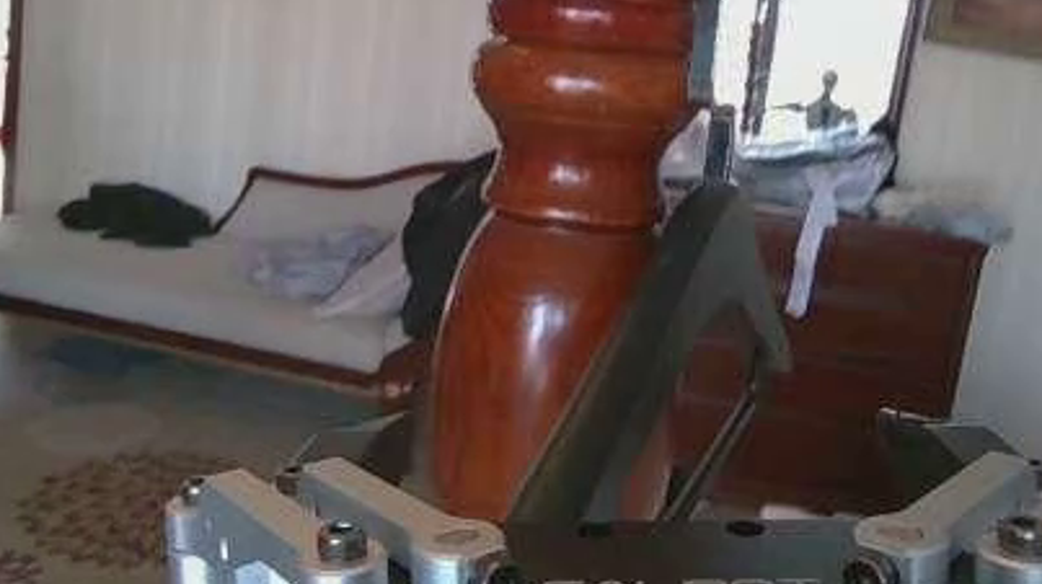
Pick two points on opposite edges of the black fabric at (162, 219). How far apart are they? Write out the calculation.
True size ≈ 45.5 cm
Endpoints: (76, 202), (213, 229)
Size in pixels = sqrt((213 - 76)^2 + (229 - 202)^2) = 140 px
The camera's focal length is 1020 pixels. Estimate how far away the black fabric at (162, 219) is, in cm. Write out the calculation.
Distance = focal length * true size / size in pixels = 1020 * 45.5 / 140 = 331.5 cm
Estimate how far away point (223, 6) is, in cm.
349.8
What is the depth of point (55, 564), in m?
2.164
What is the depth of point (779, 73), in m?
3.220
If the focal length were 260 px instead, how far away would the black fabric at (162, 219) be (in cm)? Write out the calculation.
Distance = focal length * true size / size in pixels = 260 * 45.5 / 140 = 84.5 cm
